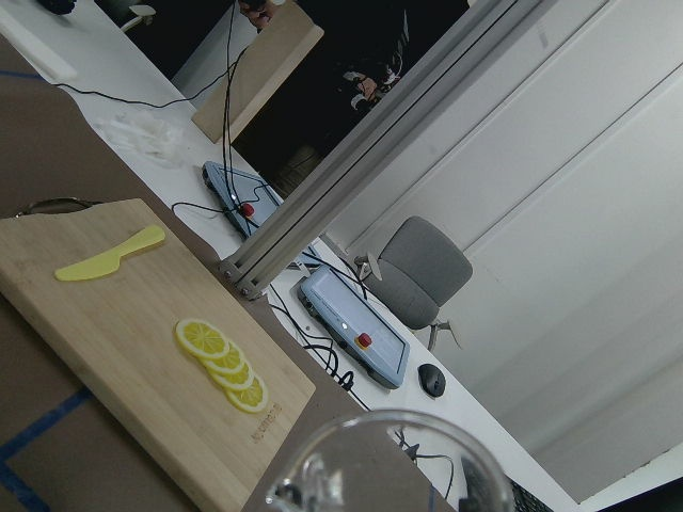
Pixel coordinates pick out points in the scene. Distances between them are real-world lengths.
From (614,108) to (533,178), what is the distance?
45.3 cm

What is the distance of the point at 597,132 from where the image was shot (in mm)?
2258

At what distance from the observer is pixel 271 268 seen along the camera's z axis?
64.9cm

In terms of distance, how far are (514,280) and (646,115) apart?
0.94m

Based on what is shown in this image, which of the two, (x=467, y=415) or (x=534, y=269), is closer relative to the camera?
(x=467, y=415)

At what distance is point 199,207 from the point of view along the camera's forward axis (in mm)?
966

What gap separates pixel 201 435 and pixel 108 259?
20.0cm

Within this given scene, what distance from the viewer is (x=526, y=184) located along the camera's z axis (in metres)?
2.38

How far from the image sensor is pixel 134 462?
0.39 m

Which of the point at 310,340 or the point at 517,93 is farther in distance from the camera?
the point at 517,93

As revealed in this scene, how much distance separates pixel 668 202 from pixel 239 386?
2.43 meters

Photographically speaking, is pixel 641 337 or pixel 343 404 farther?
pixel 641 337

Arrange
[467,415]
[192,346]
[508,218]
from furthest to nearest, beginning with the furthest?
[508,218] > [467,415] > [192,346]

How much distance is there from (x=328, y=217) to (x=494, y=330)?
7.190 ft

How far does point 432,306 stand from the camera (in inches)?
88.42

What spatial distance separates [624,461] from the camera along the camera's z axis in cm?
200.4

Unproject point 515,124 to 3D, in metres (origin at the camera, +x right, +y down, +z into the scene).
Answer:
(0.814, -0.612, 2.319)

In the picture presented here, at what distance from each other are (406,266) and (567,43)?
1.22 meters

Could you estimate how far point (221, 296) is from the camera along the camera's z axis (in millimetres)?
606

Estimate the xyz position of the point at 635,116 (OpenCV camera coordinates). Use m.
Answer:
(1.313, -0.618, 2.208)

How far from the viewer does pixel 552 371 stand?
2579mm

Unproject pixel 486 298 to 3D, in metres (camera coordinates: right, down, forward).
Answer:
(0.745, 0.228, 2.567)

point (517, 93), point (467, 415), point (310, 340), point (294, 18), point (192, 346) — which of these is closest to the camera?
point (192, 346)
